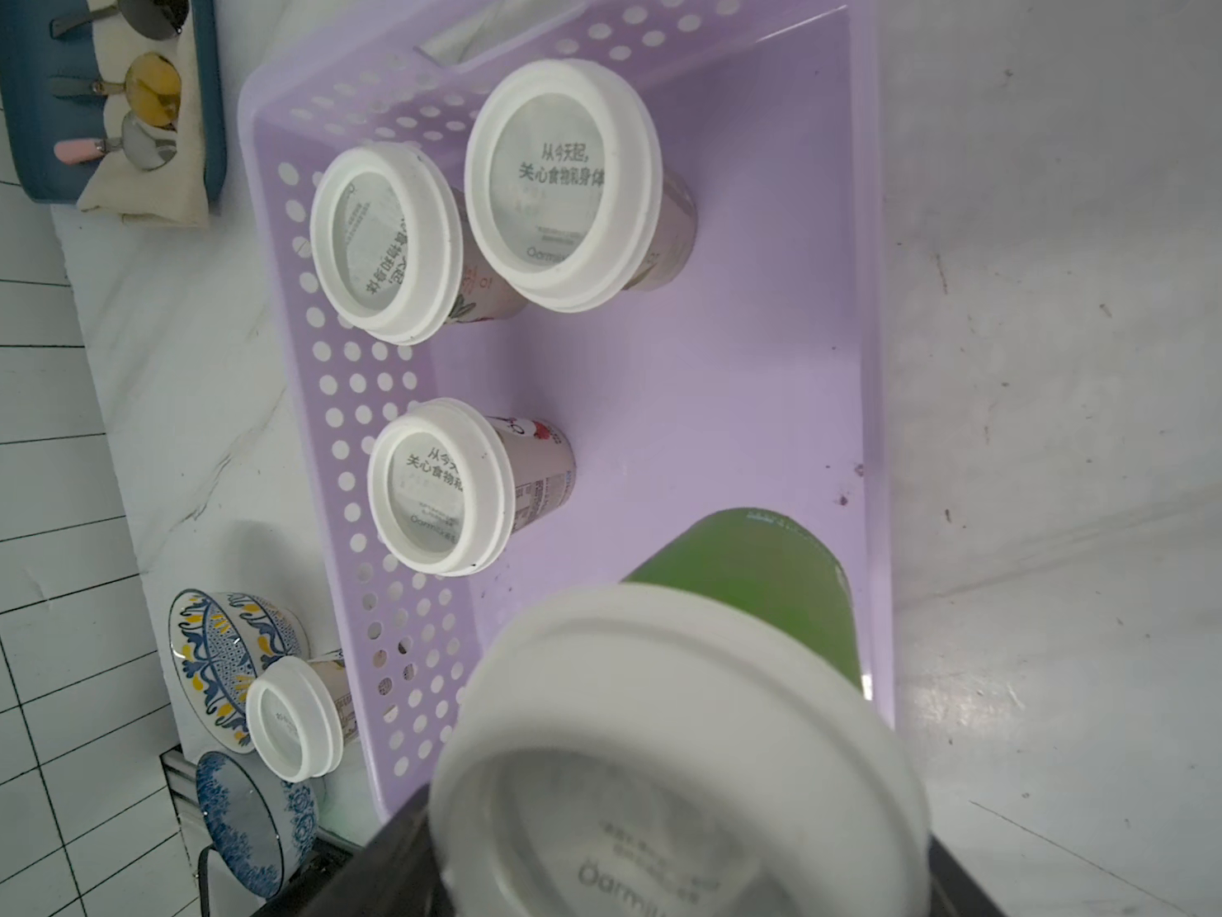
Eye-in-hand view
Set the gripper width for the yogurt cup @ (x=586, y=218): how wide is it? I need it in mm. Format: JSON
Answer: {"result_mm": 69}
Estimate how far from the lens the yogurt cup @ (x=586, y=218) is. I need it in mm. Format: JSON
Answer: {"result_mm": 181}
